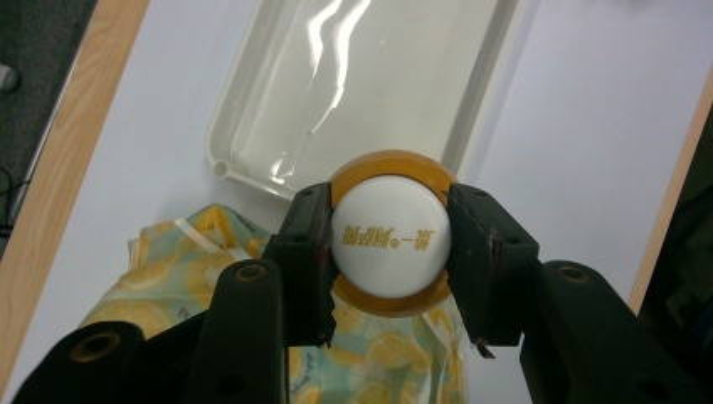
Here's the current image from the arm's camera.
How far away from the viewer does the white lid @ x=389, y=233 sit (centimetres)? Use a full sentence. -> From the lens, the white lid @ x=389, y=233 is about 9.6 cm away.
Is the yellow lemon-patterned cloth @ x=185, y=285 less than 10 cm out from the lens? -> No.
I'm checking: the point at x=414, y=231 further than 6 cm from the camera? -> Yes.
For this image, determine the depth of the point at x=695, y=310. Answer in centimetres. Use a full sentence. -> The estimated depth of the point at x=695, y=310 from the camera is 33.7 cm.
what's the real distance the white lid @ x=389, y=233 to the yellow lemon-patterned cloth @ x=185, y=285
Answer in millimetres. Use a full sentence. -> The direct distance between the white lid @ x=389, y=233 and the yellow lemon-patterned cloth @ x=185, y=285 works out to 200 mm.
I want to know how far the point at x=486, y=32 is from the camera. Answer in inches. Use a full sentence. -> The camera is separated from the point at x=486, y=32 by 12.4 in.
